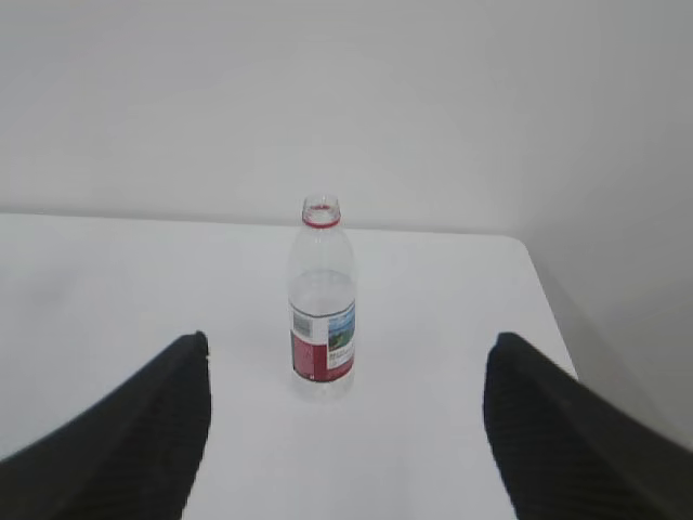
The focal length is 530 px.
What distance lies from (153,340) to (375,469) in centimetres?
28.1

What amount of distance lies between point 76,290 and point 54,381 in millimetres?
138

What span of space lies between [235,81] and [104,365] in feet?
1.188

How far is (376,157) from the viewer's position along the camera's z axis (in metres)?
0.715

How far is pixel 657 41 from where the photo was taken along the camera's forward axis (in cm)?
60.3

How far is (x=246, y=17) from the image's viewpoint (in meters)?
0.616

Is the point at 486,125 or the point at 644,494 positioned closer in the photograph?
the point at 644,494

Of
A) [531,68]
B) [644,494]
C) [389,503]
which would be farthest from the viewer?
[531,68]

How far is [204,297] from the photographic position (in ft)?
2.123

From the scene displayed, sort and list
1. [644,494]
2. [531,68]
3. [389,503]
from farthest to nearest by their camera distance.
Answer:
1. [531,68]
2. [389,503]
3. [644,494]

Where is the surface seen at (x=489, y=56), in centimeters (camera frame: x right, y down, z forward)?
(16.5, -21.5, 62.5)

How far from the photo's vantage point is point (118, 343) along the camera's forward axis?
58.3 centimetres

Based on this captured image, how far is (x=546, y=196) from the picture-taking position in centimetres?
73.6

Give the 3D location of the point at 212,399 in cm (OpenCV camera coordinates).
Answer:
(-13.6, 15.8, 53.2)

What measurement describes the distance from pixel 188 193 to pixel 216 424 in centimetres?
37.0

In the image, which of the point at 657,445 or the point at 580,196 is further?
the point at 580,196

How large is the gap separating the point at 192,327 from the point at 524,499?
55.4cm

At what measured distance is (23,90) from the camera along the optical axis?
686mm

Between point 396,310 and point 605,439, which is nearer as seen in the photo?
point 605,439

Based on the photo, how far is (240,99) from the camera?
2.216ft

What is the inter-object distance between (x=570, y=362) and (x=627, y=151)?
291 millimetres

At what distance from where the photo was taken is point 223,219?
31.20 inches

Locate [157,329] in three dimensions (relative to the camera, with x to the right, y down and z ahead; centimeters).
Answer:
(-21.6, 10.1, 60.1)
